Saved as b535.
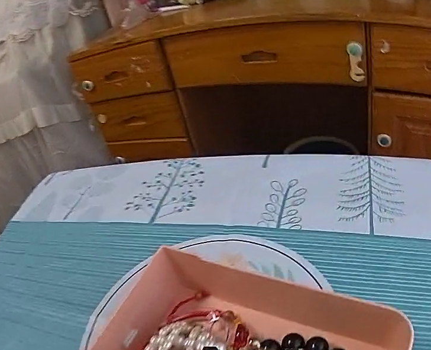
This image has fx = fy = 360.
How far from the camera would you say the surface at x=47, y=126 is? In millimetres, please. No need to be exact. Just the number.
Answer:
1121
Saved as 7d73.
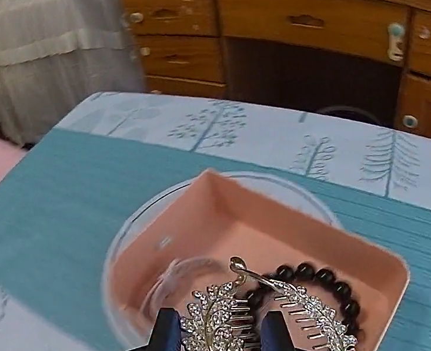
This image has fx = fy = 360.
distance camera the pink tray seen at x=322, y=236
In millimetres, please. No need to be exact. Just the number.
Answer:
253
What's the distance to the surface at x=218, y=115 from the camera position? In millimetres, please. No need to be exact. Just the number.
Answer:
454
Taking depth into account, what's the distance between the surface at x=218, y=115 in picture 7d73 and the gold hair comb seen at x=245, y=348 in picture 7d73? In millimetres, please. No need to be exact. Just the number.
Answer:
366
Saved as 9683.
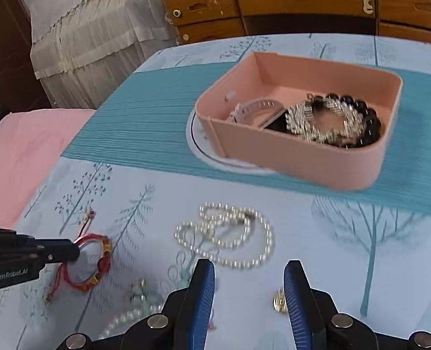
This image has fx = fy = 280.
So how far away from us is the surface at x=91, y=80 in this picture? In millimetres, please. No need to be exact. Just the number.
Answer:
1543
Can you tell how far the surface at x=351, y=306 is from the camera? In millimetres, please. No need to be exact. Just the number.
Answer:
147
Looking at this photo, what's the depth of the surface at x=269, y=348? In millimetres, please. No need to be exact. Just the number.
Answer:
148
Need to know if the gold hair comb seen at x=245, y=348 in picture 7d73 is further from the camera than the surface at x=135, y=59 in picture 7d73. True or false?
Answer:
False
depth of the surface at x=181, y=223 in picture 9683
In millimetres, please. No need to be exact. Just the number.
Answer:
237
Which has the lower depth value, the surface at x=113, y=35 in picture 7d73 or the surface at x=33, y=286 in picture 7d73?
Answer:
surface at x=33, y=286 in picture 7d73
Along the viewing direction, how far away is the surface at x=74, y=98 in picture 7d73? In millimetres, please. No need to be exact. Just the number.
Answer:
1342
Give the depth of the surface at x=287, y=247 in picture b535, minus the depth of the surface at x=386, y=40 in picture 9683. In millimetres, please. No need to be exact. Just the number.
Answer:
-64
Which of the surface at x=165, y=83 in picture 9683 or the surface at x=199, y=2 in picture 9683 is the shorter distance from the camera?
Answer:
surface at x=165, y=83 in picture 9683
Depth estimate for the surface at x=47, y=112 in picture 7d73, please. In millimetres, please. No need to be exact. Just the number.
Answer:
1503
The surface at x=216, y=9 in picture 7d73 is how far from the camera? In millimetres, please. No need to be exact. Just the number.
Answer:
928
